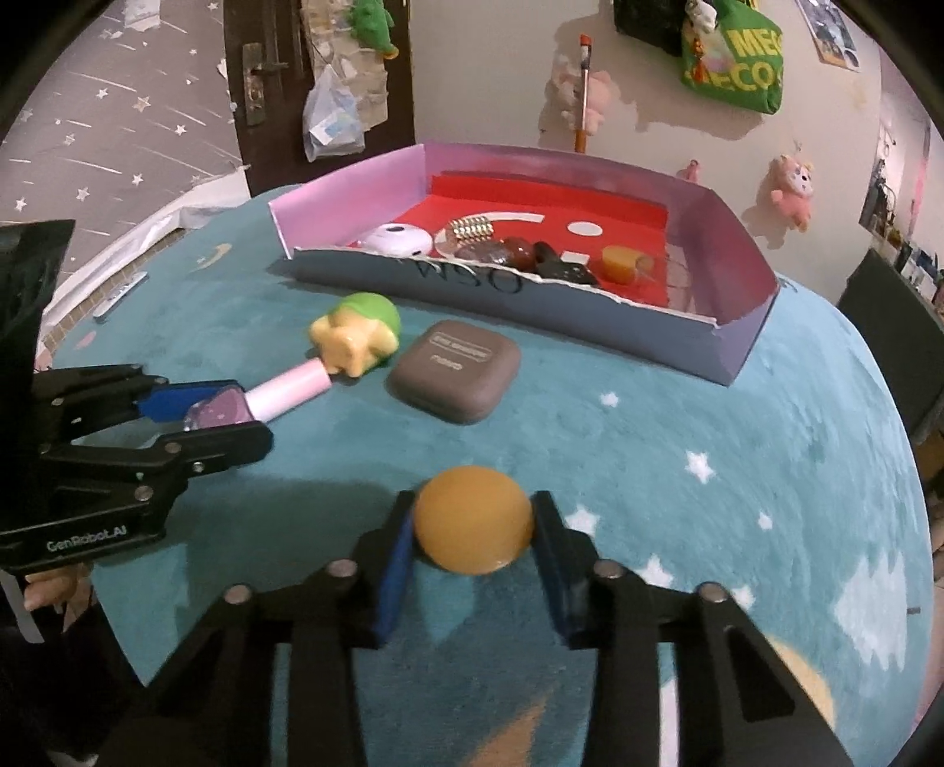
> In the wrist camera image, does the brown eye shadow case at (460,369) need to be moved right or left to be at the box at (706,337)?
Right.
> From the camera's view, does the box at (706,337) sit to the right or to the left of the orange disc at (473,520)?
Right.
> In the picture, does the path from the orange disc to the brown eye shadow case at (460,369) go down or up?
Up.
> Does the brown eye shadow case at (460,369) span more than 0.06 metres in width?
No.
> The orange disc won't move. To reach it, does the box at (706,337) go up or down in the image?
Down.
